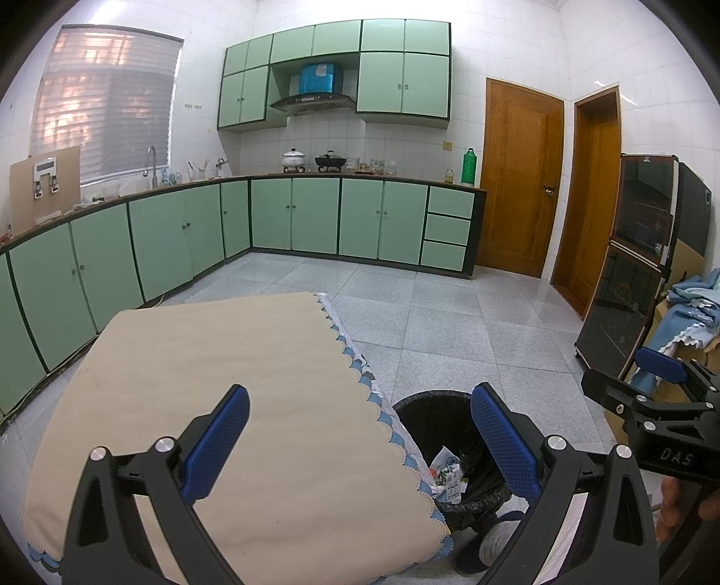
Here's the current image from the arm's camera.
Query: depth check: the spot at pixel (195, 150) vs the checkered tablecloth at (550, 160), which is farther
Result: I can't tell, because I don't see any checkered tablecloth.
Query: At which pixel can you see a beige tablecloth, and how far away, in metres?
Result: (203, 387), 0.35 m
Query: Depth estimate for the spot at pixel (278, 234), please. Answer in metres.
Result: The spot at pixel (278, 234) lies at roughly 2.47 m from the camera.
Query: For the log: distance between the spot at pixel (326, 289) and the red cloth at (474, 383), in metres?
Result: This image doesn't seem to have a red cloth in it.
